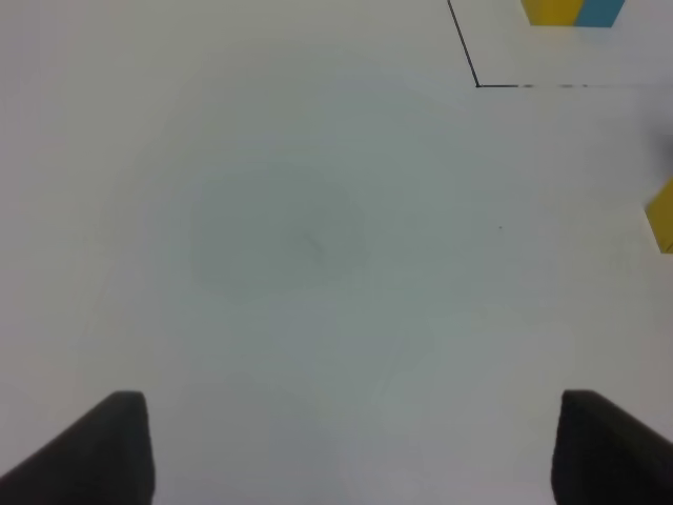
[request] At what distance from the camera does pixel 456,265 appear?
[reply] roughly 421 mm
[request] From the camera's point of view, is pixel 241,305 more than 510 mm away? Answer yes or no.
[reply] no
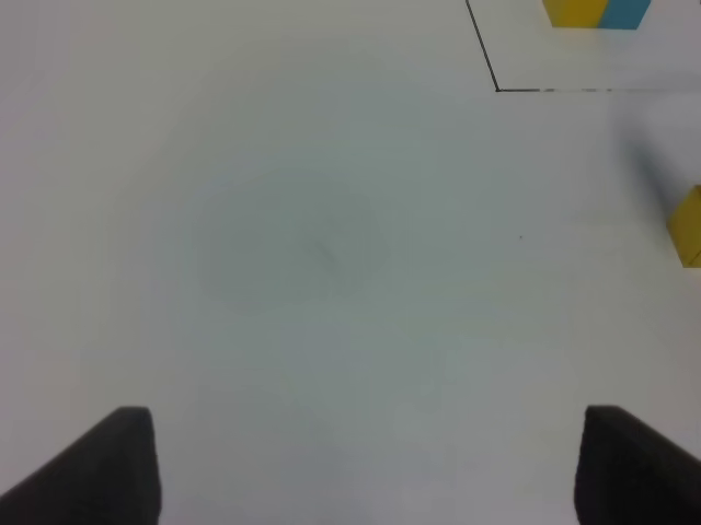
[request] At what distance from the camera does pixel 613,167 appear?
[reply] roughly 482 mm
[request] From the camera's point of view, is pixel 56,365 more than 500 mm away? Answer yes or no.
[reply] no
